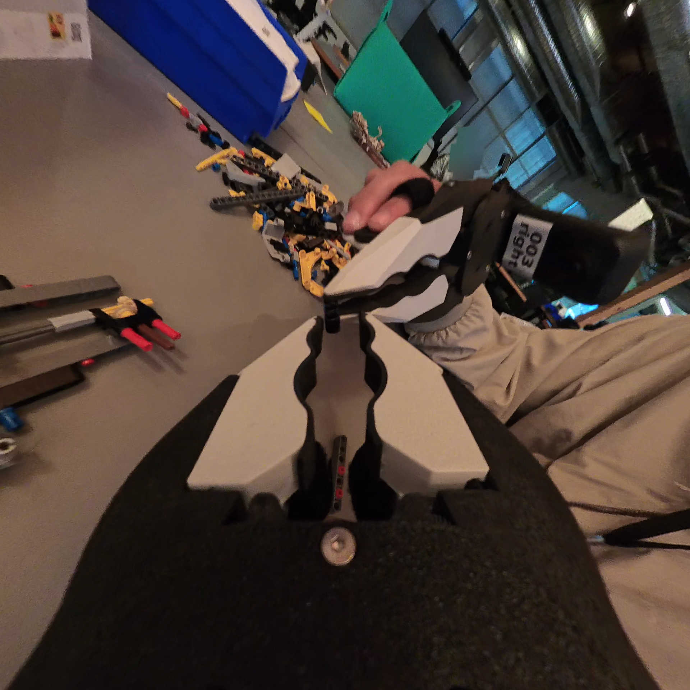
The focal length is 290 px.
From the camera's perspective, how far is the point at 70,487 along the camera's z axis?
118mm

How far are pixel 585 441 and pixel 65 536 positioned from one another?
0.479 m

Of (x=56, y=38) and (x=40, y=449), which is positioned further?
(x=56, y=38)

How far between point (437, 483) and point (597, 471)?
37.0 cm

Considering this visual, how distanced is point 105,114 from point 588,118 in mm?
6599

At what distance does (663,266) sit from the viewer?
4589mm

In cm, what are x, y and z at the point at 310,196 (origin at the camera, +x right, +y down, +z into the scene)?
(-4.1, -17.8, 34.8)

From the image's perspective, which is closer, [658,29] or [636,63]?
[658,29]

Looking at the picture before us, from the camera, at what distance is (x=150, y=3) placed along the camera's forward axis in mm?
292

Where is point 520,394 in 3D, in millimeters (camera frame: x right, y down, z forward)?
(255, 71, 421)

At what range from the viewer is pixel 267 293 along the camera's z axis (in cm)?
26.4

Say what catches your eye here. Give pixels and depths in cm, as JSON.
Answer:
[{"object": "blue bin", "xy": [209, 56], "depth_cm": 31.8}, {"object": "part-built assembly", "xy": [74, 328], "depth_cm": 14.7}]

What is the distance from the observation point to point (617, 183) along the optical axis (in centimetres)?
476.2

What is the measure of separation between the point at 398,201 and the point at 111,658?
21.4 centimetres

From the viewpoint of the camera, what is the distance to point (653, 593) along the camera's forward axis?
0.229 metres

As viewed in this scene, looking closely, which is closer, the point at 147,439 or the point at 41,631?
the point at 41,631

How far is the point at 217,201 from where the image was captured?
26.8 centimetres

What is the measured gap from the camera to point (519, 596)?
44 millimetres
